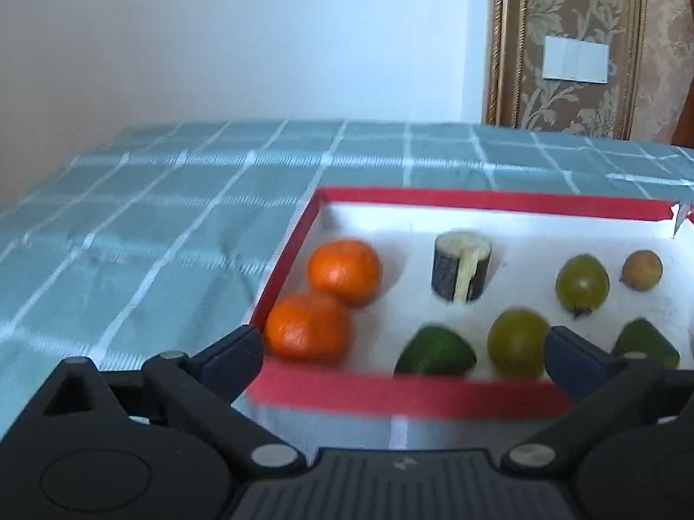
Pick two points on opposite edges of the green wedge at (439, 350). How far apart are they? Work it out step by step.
True size ≈ 3.3 cm
Edge pixels: (403, 348), (475, 352)
Apparent size = sqrt((475 - 403)^2 + (352 - 348)^2) = 72 px
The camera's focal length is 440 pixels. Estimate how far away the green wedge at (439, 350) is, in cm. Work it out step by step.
Depth = focal length * true size / apparent size = 440 * 3.3 / 72 = 20.2 cm
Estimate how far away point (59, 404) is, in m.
0.07
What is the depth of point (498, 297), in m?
0.27
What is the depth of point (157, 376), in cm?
8.0
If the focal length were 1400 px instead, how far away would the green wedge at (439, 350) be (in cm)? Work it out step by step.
Depth = focal length * true size / apparent size = 1400 * 3.3 / 72 = 64.2 cm
